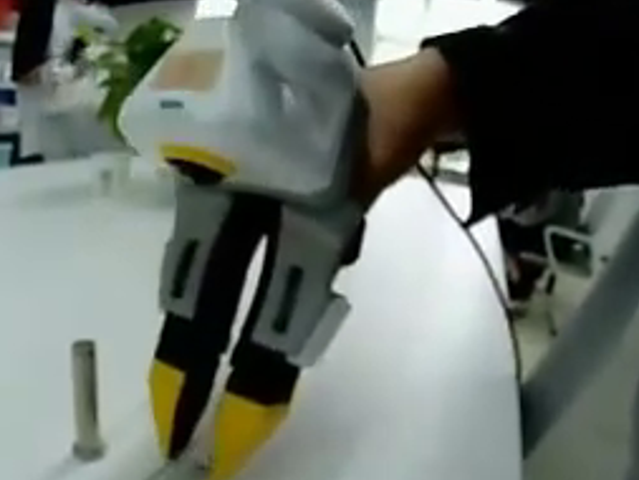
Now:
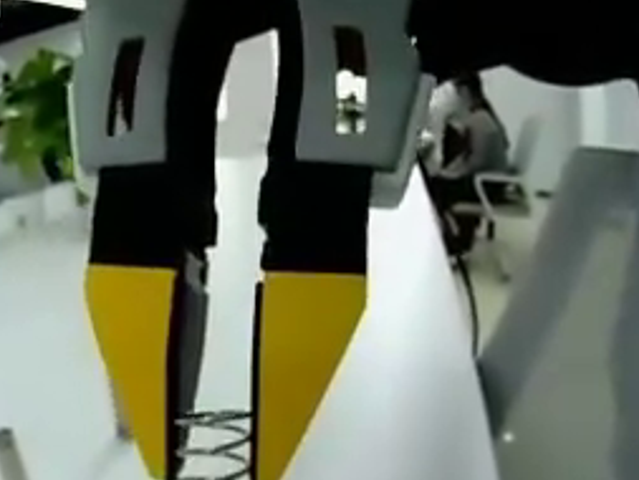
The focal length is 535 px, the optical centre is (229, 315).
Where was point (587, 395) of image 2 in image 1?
[613, 428]
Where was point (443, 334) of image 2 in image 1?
[491, 357]
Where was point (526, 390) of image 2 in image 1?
[559, 418]
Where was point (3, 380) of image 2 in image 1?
[72, 313]
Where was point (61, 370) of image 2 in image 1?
[130, 315]
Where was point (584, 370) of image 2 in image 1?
[615, 406]
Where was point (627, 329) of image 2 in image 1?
out of view
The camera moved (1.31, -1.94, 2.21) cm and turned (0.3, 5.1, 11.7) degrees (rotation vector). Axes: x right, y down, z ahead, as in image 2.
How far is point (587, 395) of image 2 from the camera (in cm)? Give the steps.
Same point in image 1: (613, 428)
Lens distortion: too large to triangulate
Depth by eye ≈ 22.7 cm
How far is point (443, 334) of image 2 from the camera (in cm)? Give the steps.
Same point in image 1: (491, 357)
Lens distortion: too large to triangulate
Depth by eye ≈ 39.8 cm
